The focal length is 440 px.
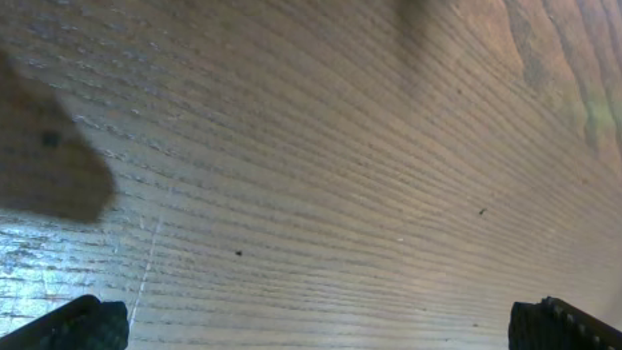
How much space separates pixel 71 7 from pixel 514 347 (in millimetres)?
116

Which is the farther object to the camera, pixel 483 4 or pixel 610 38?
pixel 610 38

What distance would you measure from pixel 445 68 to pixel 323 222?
6.9 centimetres

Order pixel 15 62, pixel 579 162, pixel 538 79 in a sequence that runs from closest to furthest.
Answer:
1. pixel 15 62
2. pixel 538 79
3. pixel 579 162

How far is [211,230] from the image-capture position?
0.130m

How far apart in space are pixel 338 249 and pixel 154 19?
4.11 inches

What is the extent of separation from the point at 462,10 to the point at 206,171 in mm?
99

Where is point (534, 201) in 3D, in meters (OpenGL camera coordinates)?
(0.125, -0.015, -0.239)

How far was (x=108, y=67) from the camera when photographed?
9.5cm

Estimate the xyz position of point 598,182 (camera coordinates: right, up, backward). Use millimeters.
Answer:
(190, -5, -280)

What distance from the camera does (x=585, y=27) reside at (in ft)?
0.618

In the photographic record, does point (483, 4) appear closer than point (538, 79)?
Yes

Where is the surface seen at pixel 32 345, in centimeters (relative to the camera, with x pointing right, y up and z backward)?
(-4.5, -2.8, -7.1)

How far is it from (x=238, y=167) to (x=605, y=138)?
236 millimetres

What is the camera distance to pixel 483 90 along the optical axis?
16.9 centimetres

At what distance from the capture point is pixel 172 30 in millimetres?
99

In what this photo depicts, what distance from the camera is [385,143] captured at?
0.502 feet

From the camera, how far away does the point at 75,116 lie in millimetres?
96

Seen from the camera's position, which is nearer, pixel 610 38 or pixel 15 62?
pixel 15 62

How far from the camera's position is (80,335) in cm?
7.9

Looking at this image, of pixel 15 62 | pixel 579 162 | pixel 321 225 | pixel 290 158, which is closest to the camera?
pixel 15 62

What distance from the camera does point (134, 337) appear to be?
5.22 inches
